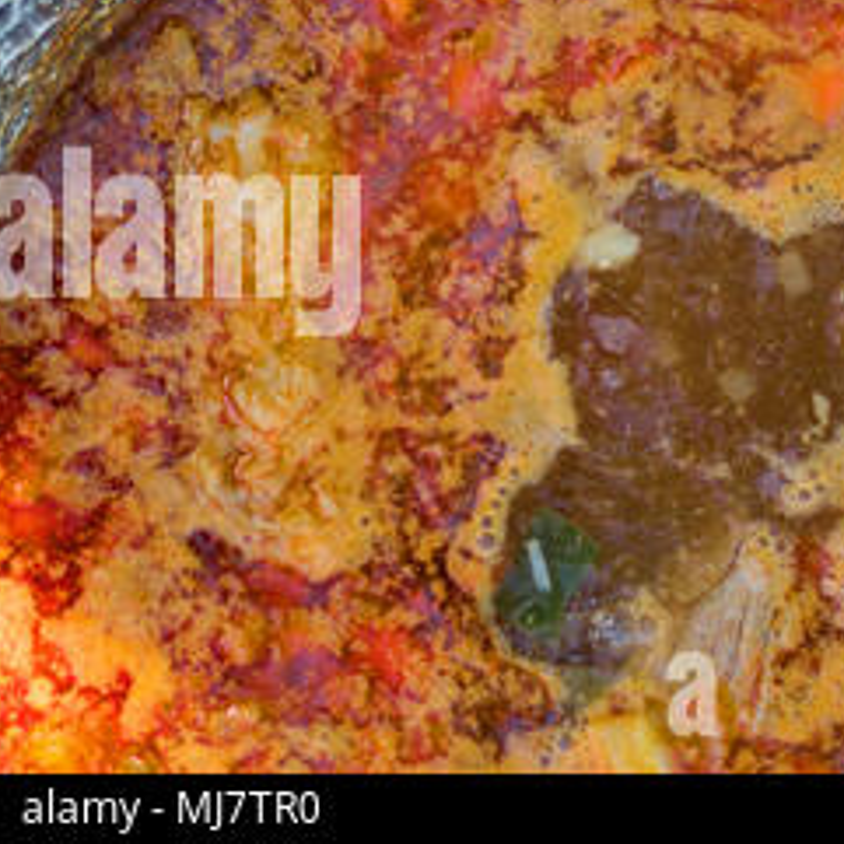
Operator: Where along the depth axis is the vegetable piece near (544, 576), counting from the camera, in cm? Digits only.
Robot: 44.0
